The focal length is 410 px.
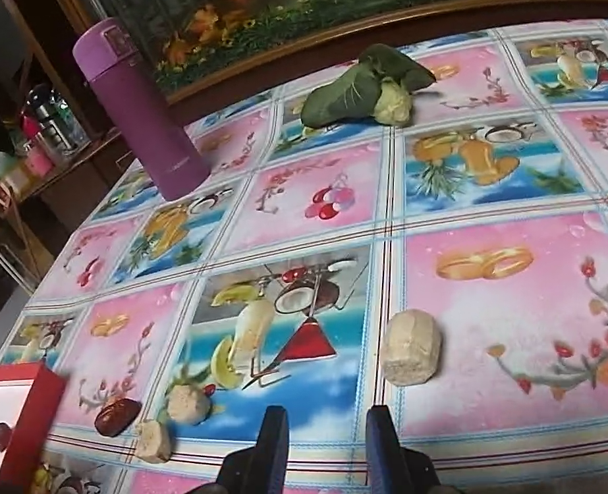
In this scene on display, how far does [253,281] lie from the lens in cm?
27.3

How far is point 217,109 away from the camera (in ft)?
4.44

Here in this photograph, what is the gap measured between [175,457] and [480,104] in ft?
1.29

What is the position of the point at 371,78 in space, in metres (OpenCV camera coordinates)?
(0.062, -0.166, 0.366)

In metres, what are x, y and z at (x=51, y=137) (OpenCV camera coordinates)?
(-1.171, -0.564, 1.593)

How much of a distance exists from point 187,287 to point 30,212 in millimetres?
2048

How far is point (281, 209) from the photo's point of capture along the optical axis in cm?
33.7

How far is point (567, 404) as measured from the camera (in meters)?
0.13

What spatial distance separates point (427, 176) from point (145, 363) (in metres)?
0.24

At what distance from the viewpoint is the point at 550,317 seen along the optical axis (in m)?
0.16

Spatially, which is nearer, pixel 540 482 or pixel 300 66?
pixel 540 482

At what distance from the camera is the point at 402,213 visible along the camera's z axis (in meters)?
0.27

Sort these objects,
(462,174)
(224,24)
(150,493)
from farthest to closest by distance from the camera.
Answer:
(224,24)
(462,174)
(150,493)

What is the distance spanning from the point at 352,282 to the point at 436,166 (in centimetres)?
12.7

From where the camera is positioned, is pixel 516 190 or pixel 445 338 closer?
pixel 445 338

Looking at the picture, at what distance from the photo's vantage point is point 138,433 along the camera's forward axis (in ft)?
0.64

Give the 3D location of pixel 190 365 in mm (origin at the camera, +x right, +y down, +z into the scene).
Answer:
(-71, 72, 238)

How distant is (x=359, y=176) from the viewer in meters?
0.33

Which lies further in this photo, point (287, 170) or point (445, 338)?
point (287, 170)

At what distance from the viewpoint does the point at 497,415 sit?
5.57 inches

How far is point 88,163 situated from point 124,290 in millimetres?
1296

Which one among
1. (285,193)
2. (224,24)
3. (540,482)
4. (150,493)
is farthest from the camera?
(224,24)

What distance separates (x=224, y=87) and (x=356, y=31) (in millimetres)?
472
